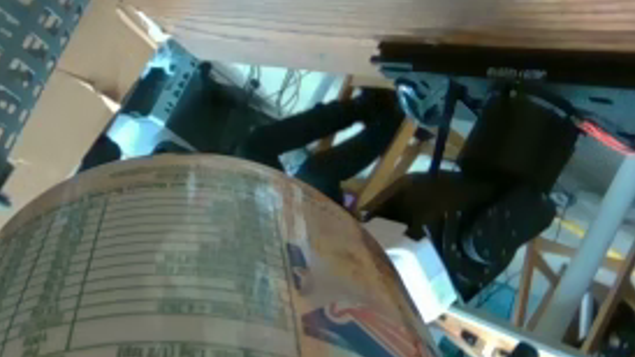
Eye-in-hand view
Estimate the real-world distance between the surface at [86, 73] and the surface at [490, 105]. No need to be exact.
approx. 65 cm

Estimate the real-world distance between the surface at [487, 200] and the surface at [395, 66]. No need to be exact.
approx. 14 cm

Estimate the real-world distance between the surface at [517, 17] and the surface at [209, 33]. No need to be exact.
approx. 42 cm

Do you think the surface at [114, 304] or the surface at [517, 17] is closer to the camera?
the surface at [114, 304]

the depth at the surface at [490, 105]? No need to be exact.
approx. 53 cm

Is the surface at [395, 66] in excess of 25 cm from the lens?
yes

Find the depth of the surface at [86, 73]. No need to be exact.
approx. 100 cm

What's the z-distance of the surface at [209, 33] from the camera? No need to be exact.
approx. 83 cm

